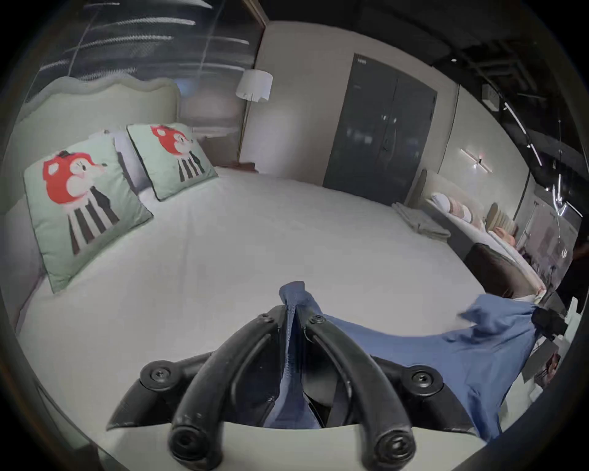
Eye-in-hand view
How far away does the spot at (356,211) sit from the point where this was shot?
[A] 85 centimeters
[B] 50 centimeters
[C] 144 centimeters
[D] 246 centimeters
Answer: A
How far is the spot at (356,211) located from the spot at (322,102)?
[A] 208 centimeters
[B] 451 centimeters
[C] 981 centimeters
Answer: A
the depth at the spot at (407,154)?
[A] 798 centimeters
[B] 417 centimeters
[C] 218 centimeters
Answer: C
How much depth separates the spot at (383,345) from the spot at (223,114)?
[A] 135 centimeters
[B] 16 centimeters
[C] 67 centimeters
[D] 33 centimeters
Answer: A
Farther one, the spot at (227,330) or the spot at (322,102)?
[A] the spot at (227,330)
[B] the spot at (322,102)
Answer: B
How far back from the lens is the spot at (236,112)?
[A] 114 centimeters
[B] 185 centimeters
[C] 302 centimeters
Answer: B
